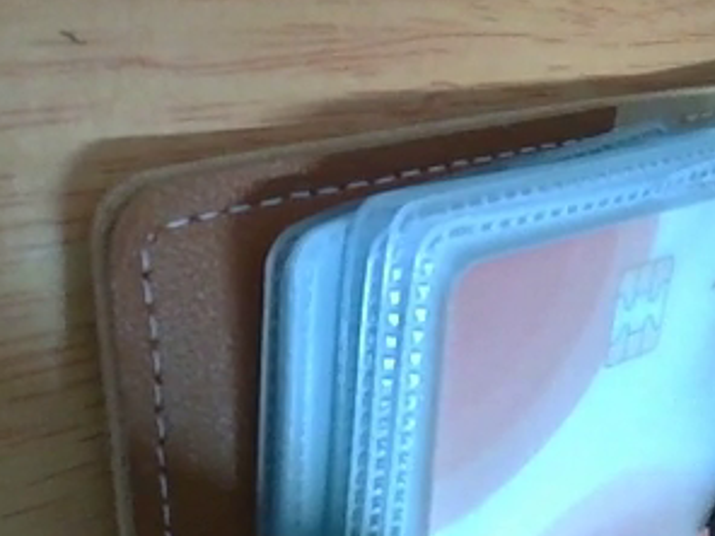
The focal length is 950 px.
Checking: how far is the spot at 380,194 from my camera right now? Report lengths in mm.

82 millimetres, roughly.

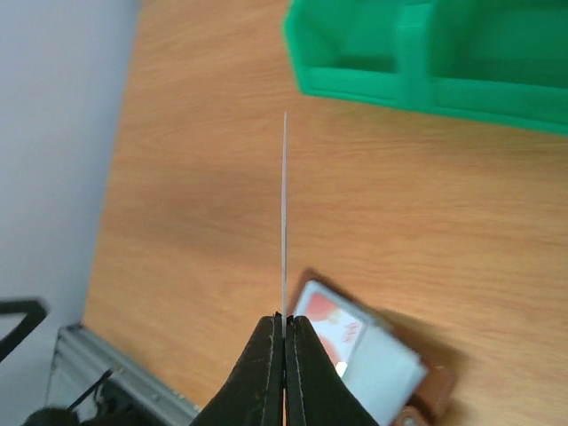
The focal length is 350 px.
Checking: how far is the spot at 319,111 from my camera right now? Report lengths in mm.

363 millimetres, roughly.

